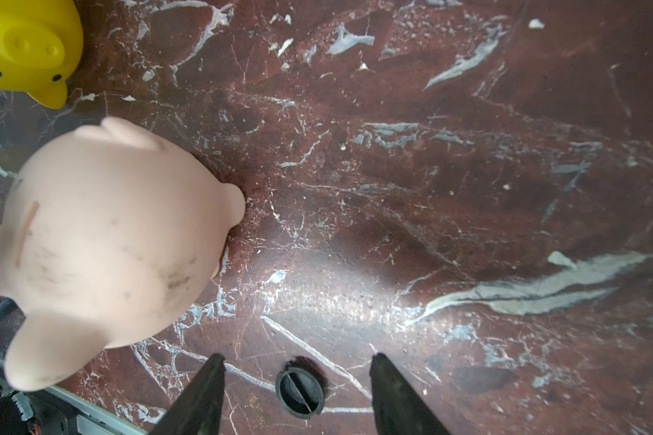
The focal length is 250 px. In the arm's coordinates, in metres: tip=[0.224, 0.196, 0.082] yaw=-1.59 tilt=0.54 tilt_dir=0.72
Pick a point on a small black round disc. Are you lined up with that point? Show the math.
Small black round disc: at (300, 394)
Spot straight below the gripper: (340, 298)
Error right in the image ≈ -0.026 m
Error up in the image ≈ -0.067 m
Image right, in the arm's axes = (cos(yaw), sin(yaw)) = (cos(-1.59), sin(-1.59)) = (-0.019, -1.000)
Image up, in the arm's axes = (-sin(yaw), cos(yaw)) = (1.000, -0.019)
Move = error right * image right + error up * image up = -0.026 * (-0.019, -1.000) + (-0.067) * (1.000, -0.019) = (-0.067, 0.027) m
Target = tip + move = (0.224, 0.196) + (-0.067, 0.027) = (0.157, 0.223) m
Length of the move = sqrt((-0.067)^2 + 0.027^2) = 0.072 m
Lined up (within 0.02 m)? 0.072 >= 0.02, so no
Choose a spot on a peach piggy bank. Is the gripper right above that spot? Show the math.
Peach piggy bank: at (104, 248)
Spot straight below the gripper: (340, 298)
Error right in the image ≈ -0.081 m
Error up in the image ≈ 0.038 m
Image right, in the arm's axes = (cos(yaw), sin(yaw)) = (cos(-1.59), sin(-1.59)) = (-0.019, -1.000)
Image up, in the arm's axes = (-sin(yaw), cos(yaw)) = (1.000, -0.019)
Move = error right * image right + error up * image up = -0.081 * (-0.019, -1.000) + 0.038 * (1.000, -0.019) = (0.040, 0.080) m
Target = tip + move = (0.224, 0.196) + (0.040, 0.080) = (0.264, 0.276) m
Length of the move = sqrt(0.040^2 + 0.080^2) = 0.089 m
Lined up (within 0.02 m)? 0.089 >= 0.02, so no
